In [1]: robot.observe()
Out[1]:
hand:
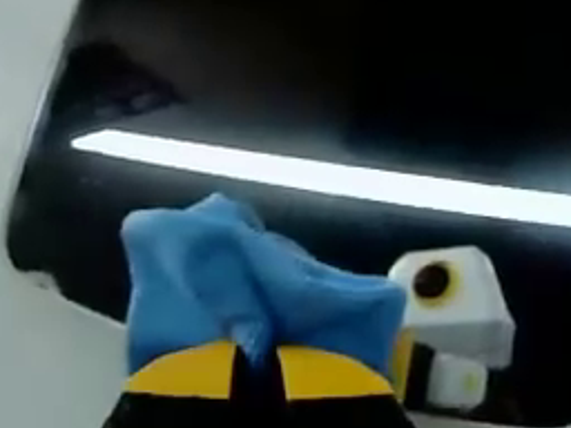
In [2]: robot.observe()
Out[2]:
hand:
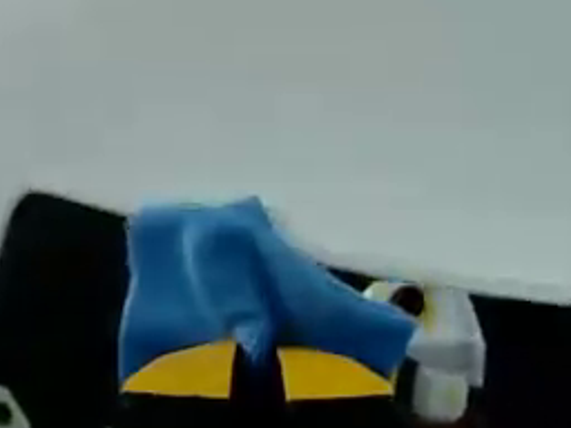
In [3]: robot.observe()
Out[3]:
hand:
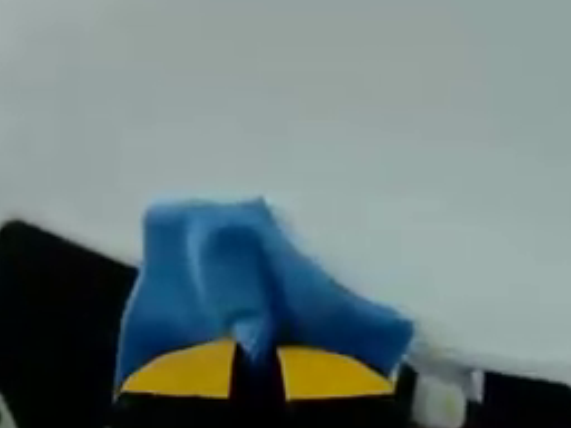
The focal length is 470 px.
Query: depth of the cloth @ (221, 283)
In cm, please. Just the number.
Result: 11.5
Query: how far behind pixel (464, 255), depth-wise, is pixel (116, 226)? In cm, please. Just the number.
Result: 3.1
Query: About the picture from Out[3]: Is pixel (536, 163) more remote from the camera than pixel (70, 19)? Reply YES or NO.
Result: NO
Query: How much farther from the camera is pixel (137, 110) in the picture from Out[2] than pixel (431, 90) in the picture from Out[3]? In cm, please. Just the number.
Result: 2.5
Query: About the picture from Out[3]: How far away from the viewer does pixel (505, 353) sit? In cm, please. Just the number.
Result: 12.6
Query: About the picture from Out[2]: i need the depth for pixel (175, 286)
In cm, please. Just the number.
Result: 12.0
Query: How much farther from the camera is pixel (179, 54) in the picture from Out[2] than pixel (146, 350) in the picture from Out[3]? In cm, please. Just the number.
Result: 5.2
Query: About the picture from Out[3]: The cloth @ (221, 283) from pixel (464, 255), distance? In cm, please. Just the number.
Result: 7.3
